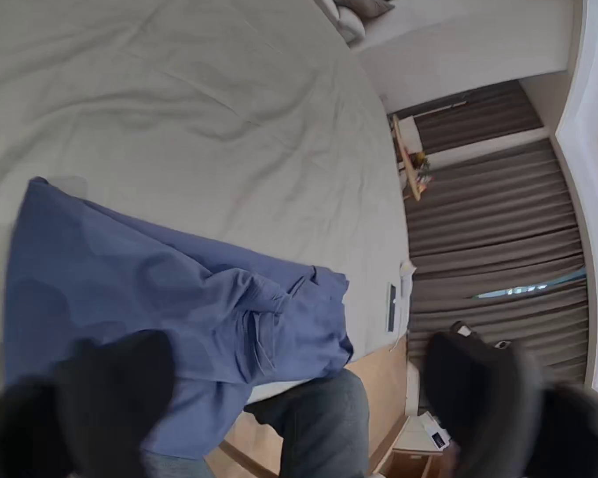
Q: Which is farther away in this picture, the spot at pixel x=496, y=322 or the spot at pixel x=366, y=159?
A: the spot at pixel x=496, y=322
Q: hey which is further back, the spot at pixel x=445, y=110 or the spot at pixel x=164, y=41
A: the spot at pixel x=445, y=110
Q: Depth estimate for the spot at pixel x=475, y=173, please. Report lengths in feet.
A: 9 ft
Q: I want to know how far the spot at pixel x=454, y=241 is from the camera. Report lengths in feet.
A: 9 ft
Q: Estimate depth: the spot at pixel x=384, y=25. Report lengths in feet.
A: 5 ft
